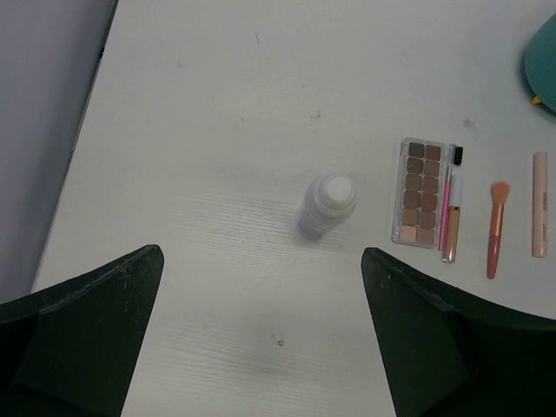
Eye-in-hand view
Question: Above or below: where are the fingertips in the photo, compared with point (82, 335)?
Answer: Above.

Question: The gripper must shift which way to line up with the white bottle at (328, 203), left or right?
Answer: Right.

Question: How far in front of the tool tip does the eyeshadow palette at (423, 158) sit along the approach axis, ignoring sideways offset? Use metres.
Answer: Roughly 0.236 metres.

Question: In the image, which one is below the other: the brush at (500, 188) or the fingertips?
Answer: The fingertips.

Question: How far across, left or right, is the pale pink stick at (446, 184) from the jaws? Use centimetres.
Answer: Right: 21.4 centimetres.

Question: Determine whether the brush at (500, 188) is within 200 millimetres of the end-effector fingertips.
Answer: Nope.

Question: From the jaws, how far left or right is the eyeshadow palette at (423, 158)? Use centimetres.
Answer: Right: 18.7 centimetres.

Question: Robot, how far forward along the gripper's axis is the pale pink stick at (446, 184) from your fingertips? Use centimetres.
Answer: Roughly 20.8 centimetres.

